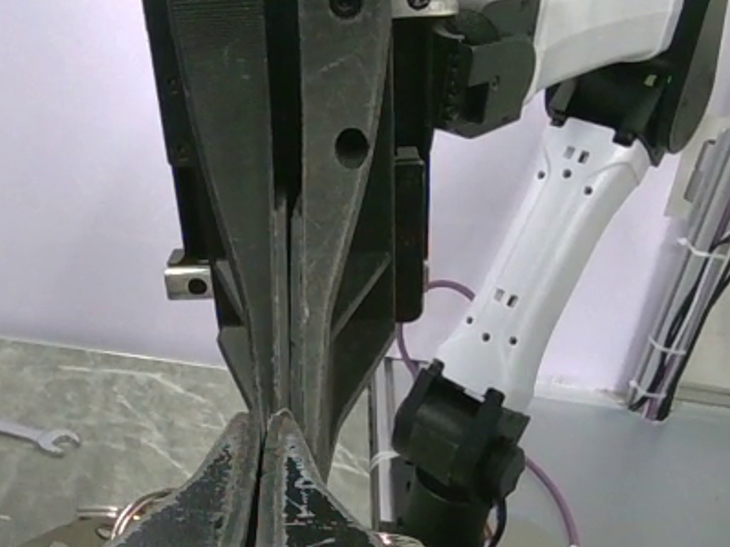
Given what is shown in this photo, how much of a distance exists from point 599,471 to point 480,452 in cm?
27.4

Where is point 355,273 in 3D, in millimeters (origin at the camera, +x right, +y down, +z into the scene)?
(-3, 0, 208)

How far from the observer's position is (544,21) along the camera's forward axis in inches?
15.26

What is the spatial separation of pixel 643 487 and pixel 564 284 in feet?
0.988

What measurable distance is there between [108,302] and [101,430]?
0.665 feet

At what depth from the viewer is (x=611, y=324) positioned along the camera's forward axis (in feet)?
2.842

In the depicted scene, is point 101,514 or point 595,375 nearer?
point 101,514

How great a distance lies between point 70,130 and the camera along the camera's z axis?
77.1cm

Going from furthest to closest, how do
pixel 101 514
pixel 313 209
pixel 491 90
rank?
pixel 101 514 > pixel 491 90 > pixel 313 209

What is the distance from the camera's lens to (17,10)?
0.728m

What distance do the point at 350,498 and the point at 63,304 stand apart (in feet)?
1.314

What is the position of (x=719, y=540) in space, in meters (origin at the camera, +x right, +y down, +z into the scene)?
(0.302, 0.229, 0.681)

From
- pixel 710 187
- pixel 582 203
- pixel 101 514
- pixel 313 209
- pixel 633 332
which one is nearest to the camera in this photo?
pixel 313 209

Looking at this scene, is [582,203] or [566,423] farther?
[566,423]

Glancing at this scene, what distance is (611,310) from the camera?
860 millimetres

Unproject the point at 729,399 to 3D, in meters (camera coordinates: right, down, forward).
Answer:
(0.412, 0.145, 0.921)

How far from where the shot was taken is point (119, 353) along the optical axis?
2.622ft

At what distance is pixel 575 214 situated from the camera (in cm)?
52.7

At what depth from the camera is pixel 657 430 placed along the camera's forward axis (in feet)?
2.742

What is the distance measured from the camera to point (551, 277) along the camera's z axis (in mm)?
529

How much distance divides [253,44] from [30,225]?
2.298 feet

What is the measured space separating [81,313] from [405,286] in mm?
698

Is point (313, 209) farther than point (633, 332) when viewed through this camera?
No
